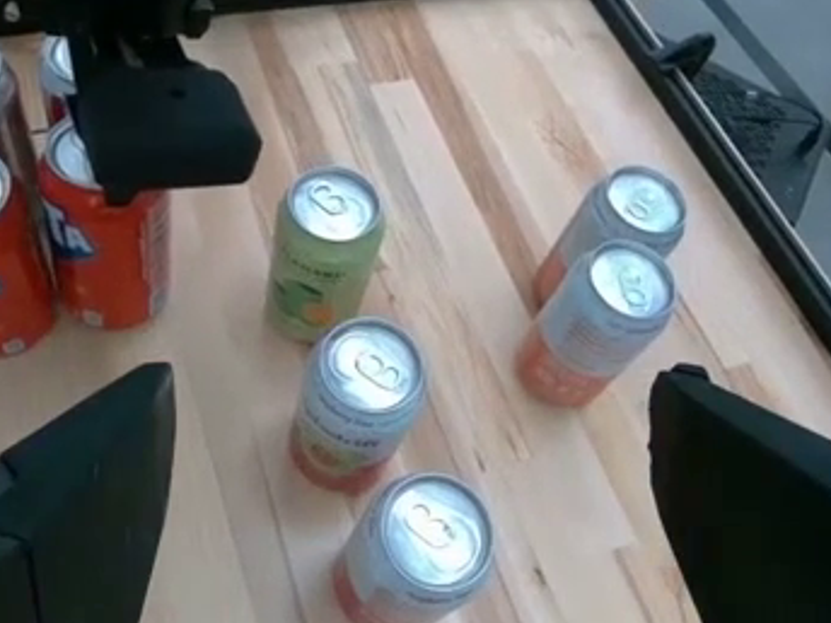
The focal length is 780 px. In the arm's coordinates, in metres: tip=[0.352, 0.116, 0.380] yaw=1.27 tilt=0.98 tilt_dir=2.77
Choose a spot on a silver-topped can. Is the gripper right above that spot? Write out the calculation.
Silver-topped can: pixel (365, 375)
Spot straight below the gripper: below the picture
Error right in the picture ≈ 0.028 m
Error up in the picture ≈ 0.142 m
Picture right, in the arm's axes = (cos(yaw), sin(yaw)) = (cos(1.27), sin(1.27)) = (0.296, 0.955)
Picture up, in the arm's axes = (-sin(yaw), cos(yaw)) = (-0.955, 0.296)
Move = error right × picture right + error up × picture up = 0.028 × (0.296, 0.955) + 0.142 × (-0.955, 0.296) = (-0.127, 0.069) m
Target = tip + move = (0.352, 0.116) + (-0.127, 0.069) = (0.225, 0.185) m
Distance to move = √((-0.127)² + 0.069²) = 0.145 m
Lined up (within 0.02 m)? 0.145 ≥ 0.02, so no
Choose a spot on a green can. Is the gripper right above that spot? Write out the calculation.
Green can: pixel (327, 240)
Spot straight below the gripper: below the picture
Error right in the picture ≈ 0.007 m
Error up in the picture ≈ 0.225 m
Picture right, in the arm's axes = (cos(yaw), sin(yaw)) = (cos(1.27), sin(1.27)) = (0.296, 0.955)
Picture up, in the arm's axes = (-sin(yaw), cos(yaw)) = (-0.955, 0.296)
Move = error right × picture right + error up × picture up = 0.007 × (0.296, 0.955) + 0.225 × (-0.955, 0.296) = (-0.213, 0.073) m
Target = tip + move = (0.352, 0.116) + (-0.213, 0.073) = (0.139, 0.189) m
Distance to move = √((-0.213)² + 0.073²) = 0.225 m
Lined up (within 0.02 m)? 0.225 ≥ 0.02, so no
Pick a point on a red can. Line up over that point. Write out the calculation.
Red can: pixel (107, 237)
Spot straight below the gripper: below the picture
Error right in the picture ≈ -0.109 m
Error up in the picture ≈ 0.196 m
Picture right, in the arm's axes = (cos(yaw), sin(yaw)) = (cos(1.27), sin(1.27)) = (0.296, 0.955)
Picture up, in the arm's axes = (-sin(yaw), cos(yaw)) = (-0.955, 0.296)
Move = error right × picture right + error up × picture up = -0.109 × (0.296, 0.955) + 0.196 × (-0.955, 0.296) = (-0.219, -0.046) m
Target = tip + move = (0.352, 0.116) + (-0.219, -0.046) = (0.133, 0.070) m
Distance to move = √((-0.219)² + (-0.046)²) = 0.224 m
Lined up to begin with (within 0.02 m)? 0.224 ≥ 0.02, so no
